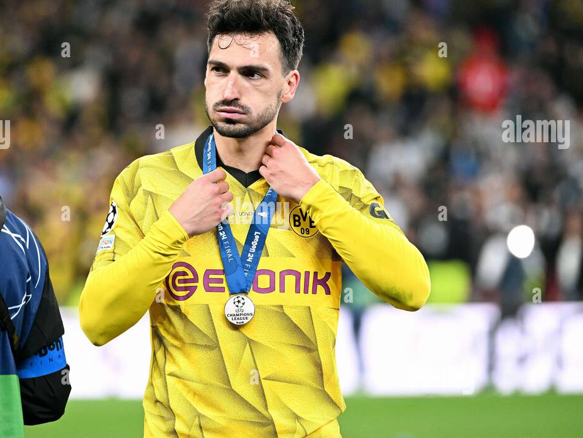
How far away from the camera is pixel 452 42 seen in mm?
24510

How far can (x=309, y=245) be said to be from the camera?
20.1 feet

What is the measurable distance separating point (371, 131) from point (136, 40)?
3566mm

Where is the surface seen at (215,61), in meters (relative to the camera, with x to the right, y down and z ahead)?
(-0.23, -0.48, 5.98)

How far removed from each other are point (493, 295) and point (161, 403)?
1351 centimetres

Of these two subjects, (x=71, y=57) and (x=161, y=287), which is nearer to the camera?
(x=161, y=287)

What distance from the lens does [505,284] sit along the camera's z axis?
19005mm

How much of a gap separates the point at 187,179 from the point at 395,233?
0.74 meters

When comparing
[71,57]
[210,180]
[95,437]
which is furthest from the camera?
[71,57]

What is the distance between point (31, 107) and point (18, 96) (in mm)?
375

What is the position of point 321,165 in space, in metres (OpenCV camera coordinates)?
(0.10, -0.18, 6.42)

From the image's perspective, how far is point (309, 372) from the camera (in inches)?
235

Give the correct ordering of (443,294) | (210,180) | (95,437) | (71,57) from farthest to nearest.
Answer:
(71,57) > (443,294) > (95,437) > (210,180)

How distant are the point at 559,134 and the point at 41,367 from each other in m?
18.3

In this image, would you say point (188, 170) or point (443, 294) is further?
point (443, 294)

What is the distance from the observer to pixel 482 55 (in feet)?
80.5

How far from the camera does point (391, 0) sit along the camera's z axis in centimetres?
2565

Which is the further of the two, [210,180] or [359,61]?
[359,61]

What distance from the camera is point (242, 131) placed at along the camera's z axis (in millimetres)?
5955

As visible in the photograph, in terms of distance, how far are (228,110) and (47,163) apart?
55.3ft

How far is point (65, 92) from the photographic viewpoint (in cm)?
2410

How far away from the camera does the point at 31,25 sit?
24.9m

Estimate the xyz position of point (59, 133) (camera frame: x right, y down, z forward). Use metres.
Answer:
(-2.78, -1.02, 23.29)
